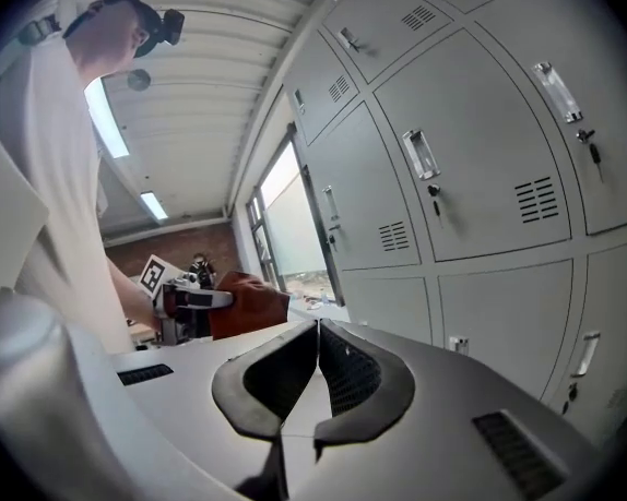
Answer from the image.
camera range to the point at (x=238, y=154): 2.32 m
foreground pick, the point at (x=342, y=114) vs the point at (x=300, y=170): The point at (x=342, y=114)
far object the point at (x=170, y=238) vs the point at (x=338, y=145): The point at (x=170, y=238)
